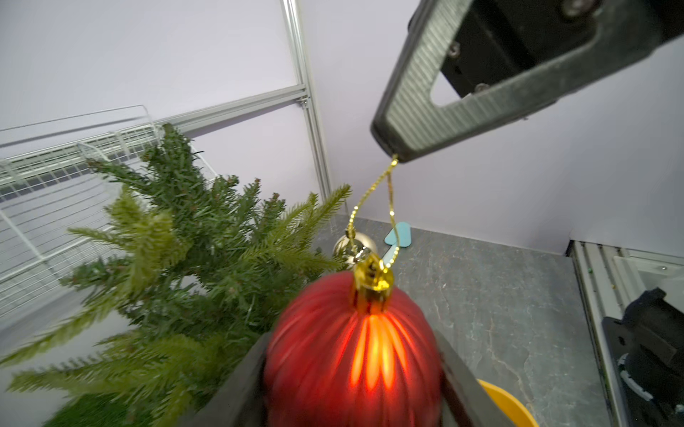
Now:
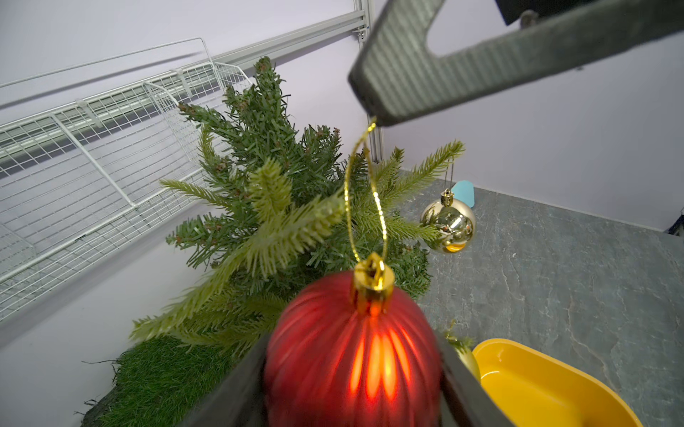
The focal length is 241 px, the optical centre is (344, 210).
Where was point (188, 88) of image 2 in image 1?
[126, 147]
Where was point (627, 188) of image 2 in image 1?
[526, 220]
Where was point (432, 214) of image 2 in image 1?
[340, 246]
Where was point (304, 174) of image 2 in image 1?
[214, 216]
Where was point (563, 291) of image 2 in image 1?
[485, 315]
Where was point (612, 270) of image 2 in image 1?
[522, 291]
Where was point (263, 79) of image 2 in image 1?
[167, 139]
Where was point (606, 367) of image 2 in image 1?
[521, 380]
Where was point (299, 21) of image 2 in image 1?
[244, 92]
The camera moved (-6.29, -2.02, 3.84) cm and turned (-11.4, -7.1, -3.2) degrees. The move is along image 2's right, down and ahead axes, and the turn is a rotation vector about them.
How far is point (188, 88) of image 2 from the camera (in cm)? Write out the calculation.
In image 1: (126, 147)
Lens distortion: small, but non-square pixels can throw off triangulation
Depth by eye ≈ 39.5 cm
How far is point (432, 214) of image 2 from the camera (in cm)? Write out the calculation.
In image 1: (340, 246)
Lens distortion: small
With the camera's turn undone = (340, 246) rotated by (11.4, 7.1, 3.2) degrees = (369, 198)
Parallax in x = 369 − 432 = -63 px
Pixels from centre = 369 − 344 = 25 px
Depth = (focal length × move right − pixels from centre × move ahead) / parallax = (241 × (-6.29) − 25 × 3.84) / (-63) = (-1515.89 − 96) / (-63) = -1611.89 / (-63) = 25.6 cm
